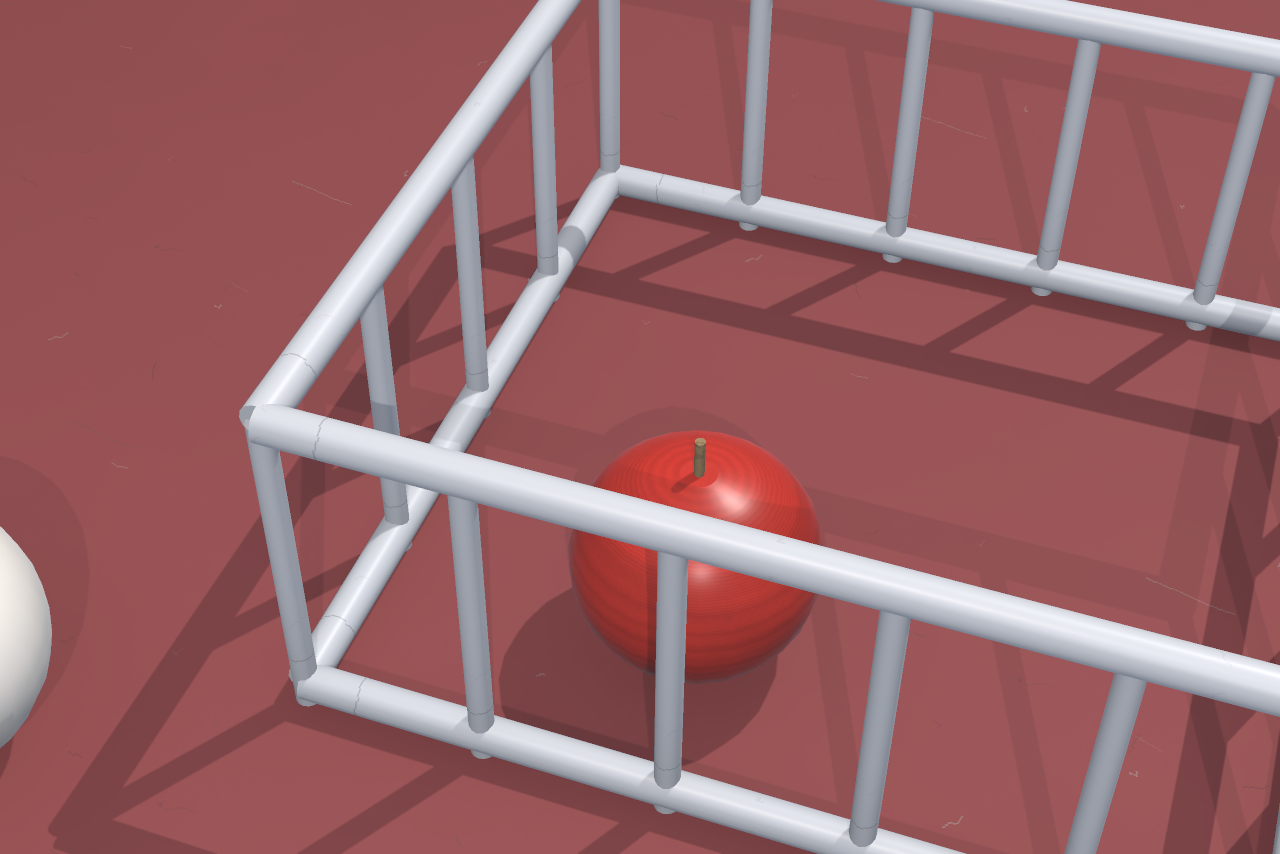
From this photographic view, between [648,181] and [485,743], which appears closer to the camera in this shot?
[485,743]

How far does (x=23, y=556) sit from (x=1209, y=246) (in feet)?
1.068

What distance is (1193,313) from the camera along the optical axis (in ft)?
1.828

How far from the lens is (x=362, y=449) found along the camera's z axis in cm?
39.2

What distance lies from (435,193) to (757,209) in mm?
157

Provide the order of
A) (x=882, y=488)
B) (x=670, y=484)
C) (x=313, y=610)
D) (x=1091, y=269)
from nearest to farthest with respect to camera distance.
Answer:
(x=670, y=484)
(x=313, y=610)
(x=882, y=488)
(x=1091, y=269)

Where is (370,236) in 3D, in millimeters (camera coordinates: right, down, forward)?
(-61, -43, 440)

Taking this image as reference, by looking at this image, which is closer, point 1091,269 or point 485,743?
point 485,743

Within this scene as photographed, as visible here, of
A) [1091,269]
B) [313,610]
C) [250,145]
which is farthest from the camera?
[250,145]

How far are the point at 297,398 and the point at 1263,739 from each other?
238 millimetres

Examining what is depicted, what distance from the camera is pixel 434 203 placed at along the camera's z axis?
45.4 cm

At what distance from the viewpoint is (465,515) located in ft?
1.297

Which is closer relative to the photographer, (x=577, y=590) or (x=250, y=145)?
(x=577, y=590)

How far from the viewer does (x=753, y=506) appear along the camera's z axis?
17.26 inches

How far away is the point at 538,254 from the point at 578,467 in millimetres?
72

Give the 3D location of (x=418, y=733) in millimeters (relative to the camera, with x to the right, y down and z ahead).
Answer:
(-52, 71, 452)

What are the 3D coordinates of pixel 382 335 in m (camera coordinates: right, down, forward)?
(-0.059, -0.021, 0.448)

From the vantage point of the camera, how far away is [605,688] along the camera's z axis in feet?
1.535

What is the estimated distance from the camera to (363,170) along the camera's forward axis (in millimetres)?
615

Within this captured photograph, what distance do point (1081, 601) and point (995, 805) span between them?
0.068 m

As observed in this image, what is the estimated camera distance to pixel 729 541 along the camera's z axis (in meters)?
0.374

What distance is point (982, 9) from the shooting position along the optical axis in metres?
0.515

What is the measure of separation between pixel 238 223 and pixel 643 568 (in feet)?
0.735
